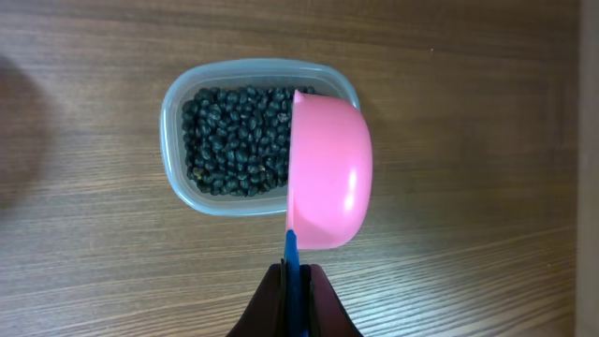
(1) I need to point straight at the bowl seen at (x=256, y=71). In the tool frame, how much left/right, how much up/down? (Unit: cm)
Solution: 3.2 to the left, 4.1 up
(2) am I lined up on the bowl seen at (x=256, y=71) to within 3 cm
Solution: Nope.
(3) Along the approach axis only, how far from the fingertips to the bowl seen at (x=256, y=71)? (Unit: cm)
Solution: 17.6
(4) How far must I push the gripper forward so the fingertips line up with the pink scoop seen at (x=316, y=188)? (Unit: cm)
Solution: 2.6
